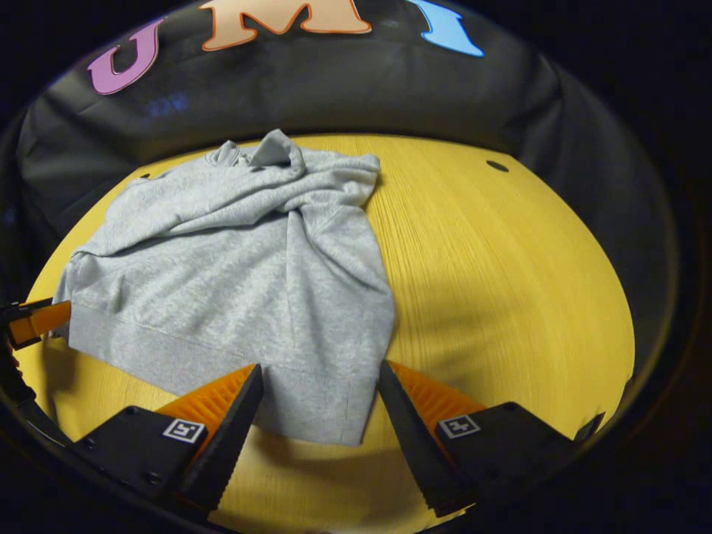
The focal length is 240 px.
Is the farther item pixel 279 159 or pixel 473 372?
pixel 279 159

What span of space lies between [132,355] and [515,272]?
0.392 meters

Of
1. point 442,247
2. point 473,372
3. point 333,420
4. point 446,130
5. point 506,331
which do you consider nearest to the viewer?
point 333,420

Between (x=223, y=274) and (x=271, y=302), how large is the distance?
0.195 feet

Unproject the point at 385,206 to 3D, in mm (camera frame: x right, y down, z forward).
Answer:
(38, -84, 286)

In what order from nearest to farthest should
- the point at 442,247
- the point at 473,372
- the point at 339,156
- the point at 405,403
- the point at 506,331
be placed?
1. the point at 405,403
2. the point at 473,372
3. the point at 506,331
4. the point at 442,247
5. the point at 339,156

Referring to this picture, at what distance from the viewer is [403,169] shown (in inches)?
14.46

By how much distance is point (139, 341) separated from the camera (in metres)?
0.134

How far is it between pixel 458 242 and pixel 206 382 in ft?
0.919

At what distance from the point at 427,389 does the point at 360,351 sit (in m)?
0.061

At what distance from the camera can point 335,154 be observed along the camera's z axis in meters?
0.342

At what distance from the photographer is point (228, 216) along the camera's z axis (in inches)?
8.86

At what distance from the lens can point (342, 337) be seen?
0.162 m

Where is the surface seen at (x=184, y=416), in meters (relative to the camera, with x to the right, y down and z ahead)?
(-0.071, 0.075, 0.063)

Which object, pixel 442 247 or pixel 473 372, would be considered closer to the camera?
pixel 473 372

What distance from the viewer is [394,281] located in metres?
0.207

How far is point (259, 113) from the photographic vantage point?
0.420m

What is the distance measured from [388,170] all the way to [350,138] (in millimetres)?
205

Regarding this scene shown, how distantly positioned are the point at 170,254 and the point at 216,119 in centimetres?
46.4

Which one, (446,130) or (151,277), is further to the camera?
(446,130)

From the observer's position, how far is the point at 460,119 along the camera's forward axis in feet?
1.498

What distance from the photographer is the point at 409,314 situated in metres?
0.185

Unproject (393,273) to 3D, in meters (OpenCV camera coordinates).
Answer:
(0.034, 0.006, 0.213)
